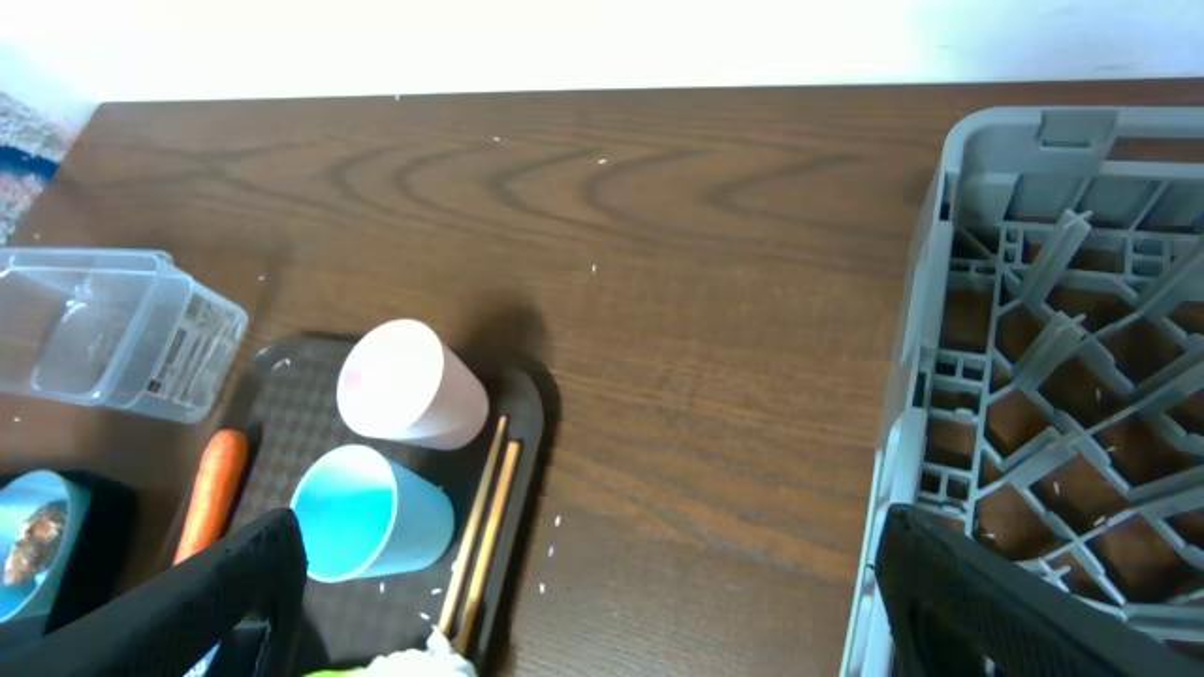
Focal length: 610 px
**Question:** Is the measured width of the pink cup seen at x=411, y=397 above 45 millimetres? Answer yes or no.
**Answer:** Yes

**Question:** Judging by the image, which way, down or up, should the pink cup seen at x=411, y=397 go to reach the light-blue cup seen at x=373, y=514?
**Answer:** Down

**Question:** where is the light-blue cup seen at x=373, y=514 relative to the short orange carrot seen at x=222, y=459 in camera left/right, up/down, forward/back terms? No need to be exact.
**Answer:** 148 millimetres right, 20 millimetres down and 77 millimetres back

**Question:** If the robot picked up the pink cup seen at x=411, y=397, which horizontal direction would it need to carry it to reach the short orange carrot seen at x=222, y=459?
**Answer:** Left

